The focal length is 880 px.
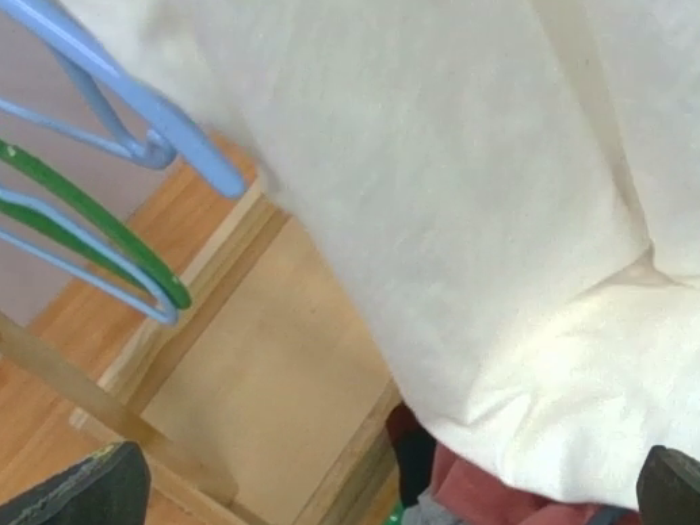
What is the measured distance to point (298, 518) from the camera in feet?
1.905

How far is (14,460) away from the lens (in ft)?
2.491

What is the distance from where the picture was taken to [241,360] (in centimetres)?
72.9

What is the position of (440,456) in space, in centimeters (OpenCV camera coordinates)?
(5.1, 10.9, 48.1)

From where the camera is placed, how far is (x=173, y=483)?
0.619 metres

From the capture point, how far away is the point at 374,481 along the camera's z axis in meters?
0.622

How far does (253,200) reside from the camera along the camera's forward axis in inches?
30.26

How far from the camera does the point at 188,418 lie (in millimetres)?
714

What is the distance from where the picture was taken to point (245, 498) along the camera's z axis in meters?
0.657

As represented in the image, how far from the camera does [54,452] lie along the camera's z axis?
0.748 metres

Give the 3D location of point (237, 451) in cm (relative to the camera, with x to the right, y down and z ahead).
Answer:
(-8.7, 14.9, 68.3)
